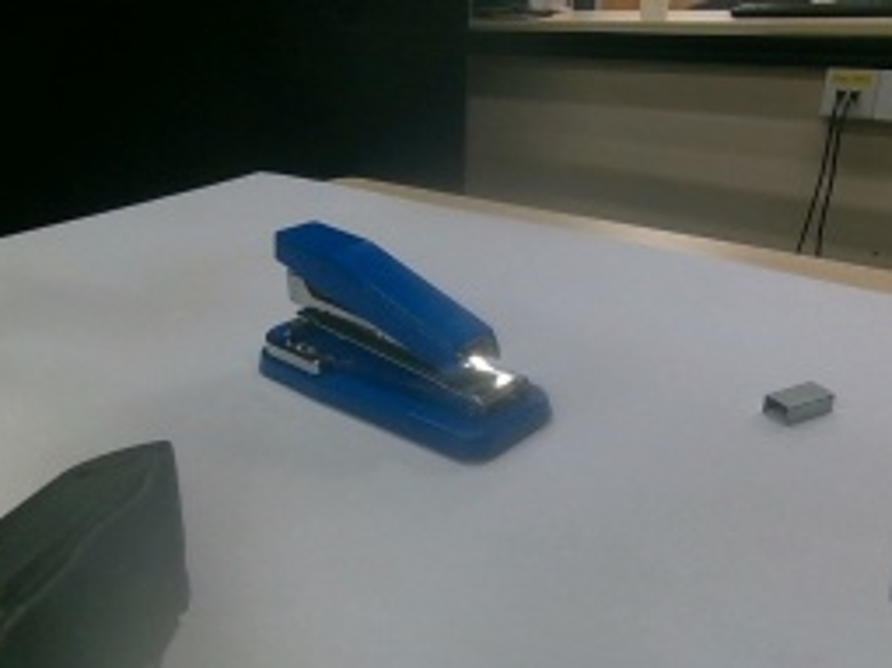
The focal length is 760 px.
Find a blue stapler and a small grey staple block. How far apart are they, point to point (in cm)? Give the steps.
Blue stapler: pixel (383, 351), depth ≈ 30.1 cm
Small grey staple block: pixel (795, 403), depth ≈ 28.4 cm
Difference in the image plane ≈ 15.8 cm
Depth difference = 30.1 − 28.4 = 1.7 cm
Total distance = √(difference in the image plane² + depth difference²) = √(15.8² + 1.7²) = 15.9 cm
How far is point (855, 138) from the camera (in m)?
1.312
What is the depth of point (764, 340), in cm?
35.2
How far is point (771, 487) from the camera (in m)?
0.251
